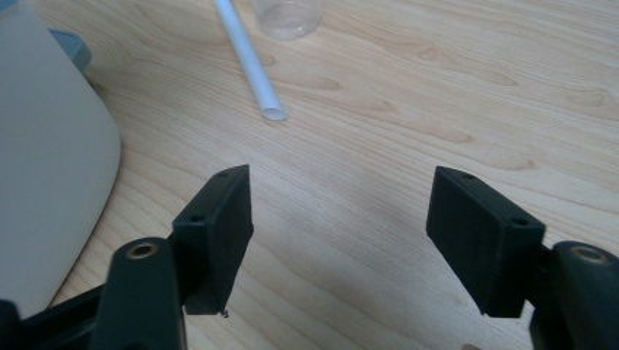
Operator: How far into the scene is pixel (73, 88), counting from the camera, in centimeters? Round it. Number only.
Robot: 14
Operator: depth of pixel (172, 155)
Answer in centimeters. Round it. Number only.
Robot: 18
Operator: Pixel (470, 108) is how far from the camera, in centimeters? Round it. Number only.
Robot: 19
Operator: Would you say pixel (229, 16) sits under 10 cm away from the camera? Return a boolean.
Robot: False
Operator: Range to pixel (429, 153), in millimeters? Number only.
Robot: 174
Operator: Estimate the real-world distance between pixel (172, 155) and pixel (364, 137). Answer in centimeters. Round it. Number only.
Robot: 11
